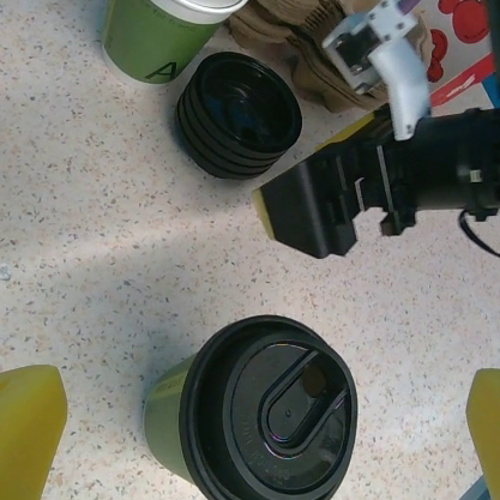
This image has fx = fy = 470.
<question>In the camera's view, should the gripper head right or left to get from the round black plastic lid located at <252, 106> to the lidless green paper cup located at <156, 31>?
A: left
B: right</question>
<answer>A: left</answer>
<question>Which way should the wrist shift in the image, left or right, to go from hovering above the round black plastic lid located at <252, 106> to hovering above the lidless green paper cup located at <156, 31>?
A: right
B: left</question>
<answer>B: left</answer>
